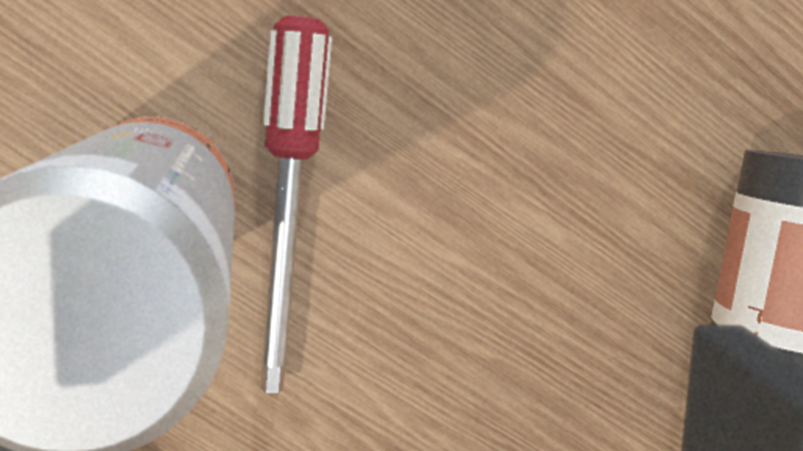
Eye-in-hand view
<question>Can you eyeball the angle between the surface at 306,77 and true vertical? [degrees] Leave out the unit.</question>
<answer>84</answer>
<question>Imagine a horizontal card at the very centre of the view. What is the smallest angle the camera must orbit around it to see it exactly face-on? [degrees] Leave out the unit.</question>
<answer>17</answer>
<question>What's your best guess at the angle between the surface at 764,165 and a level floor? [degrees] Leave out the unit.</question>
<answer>82</answer>
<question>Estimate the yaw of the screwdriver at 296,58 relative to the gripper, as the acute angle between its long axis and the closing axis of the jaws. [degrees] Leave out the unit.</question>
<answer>85</answer>
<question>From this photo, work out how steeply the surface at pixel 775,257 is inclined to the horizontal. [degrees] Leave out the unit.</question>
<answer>58</answer>
